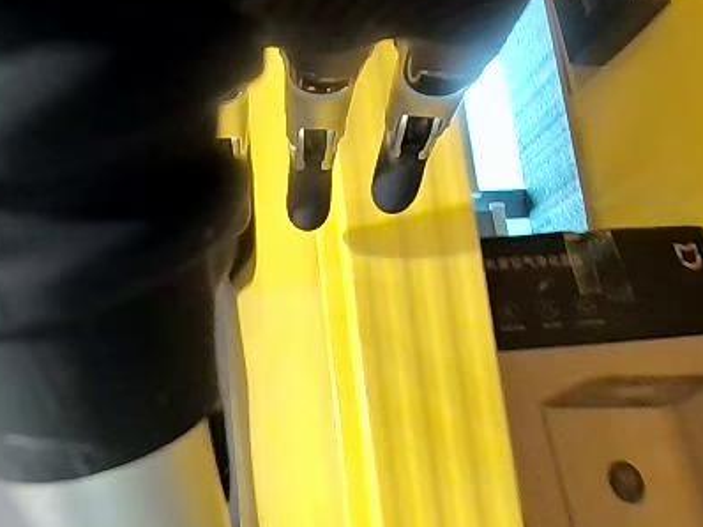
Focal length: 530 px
1. how far away is the point at (689, 437) from the camera in this shot
It's 501mm away.
2. how far away is the point at (491, 57) from the camera in this shot
It's 100mm away.
3. how far away is the point at (294, 202) from the camera in this shot
It's 163mm away.
4. how far away is the point at (415, 283) from the camera in this shot
It's 141mm away.
5. how far away is the point at (75, 511) from the camera in this shot
It's 75mm away.
6. how far away is the point at (603, 46) from the camera in this shot
It's 660mm away.
7. Can you tell how far the point at (309, 98) is from the camera?
Somewhere near 135mm.
8. Find the real distance, not the image one, between the point at (415, 283) and the point at (491, 57).
My estimate is 58mm.
